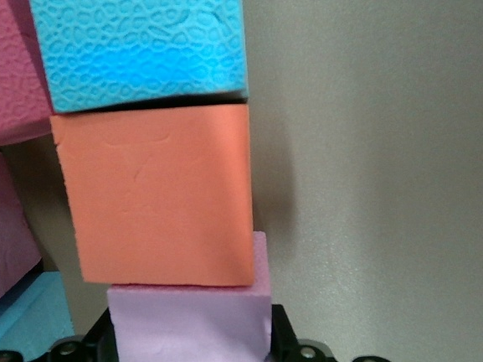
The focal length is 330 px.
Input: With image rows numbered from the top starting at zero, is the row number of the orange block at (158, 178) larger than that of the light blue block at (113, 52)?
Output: Yes
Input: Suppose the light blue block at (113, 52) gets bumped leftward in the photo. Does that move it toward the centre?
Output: No
